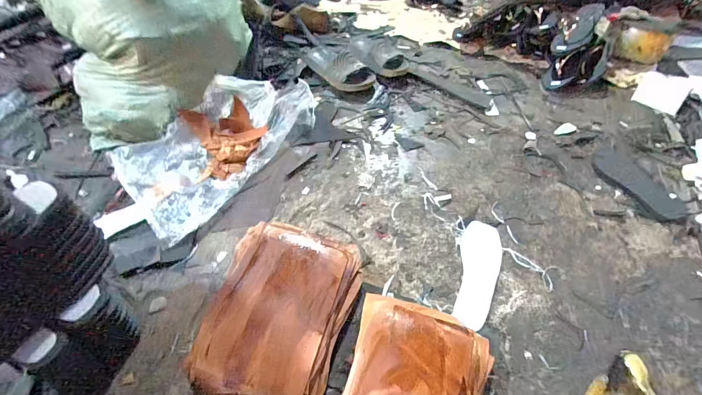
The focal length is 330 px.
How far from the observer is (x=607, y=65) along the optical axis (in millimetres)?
1104

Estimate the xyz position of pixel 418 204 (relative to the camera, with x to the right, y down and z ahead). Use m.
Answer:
(0.156, 0.016, 0.771)

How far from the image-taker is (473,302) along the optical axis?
629 millimetres

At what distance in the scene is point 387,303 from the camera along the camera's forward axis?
22.62 inches

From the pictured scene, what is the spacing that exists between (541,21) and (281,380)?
4.175 feet

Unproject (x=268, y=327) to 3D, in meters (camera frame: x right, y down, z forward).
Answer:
(-0.129, 0.204, 0.522)

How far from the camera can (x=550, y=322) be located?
611 millimetres

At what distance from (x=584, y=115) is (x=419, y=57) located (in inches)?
21.47

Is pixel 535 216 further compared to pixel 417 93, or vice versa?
pixel 417 93

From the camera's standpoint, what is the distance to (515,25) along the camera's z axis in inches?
44.85

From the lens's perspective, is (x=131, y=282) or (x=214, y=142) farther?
(x=214, y=142)

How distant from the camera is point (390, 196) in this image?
2.576 ft

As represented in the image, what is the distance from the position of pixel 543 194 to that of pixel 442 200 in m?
0.26

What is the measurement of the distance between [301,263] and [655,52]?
1341 mm

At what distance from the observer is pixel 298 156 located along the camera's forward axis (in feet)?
2.78

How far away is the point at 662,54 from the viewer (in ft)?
3.61

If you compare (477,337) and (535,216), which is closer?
(477,337)

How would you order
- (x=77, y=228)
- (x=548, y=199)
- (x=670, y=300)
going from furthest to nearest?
(x=548, y=199)
(x=670, y=300)
(x=77, y=228)

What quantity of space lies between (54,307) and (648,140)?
136.9cm

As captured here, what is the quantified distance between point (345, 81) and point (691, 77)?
1097 millimetres

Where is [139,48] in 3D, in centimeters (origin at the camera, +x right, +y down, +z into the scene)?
(-50.9, -35.8, 80.1)

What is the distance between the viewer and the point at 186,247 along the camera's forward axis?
74.0cm

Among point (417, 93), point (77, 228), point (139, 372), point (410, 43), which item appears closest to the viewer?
point (77, 228)
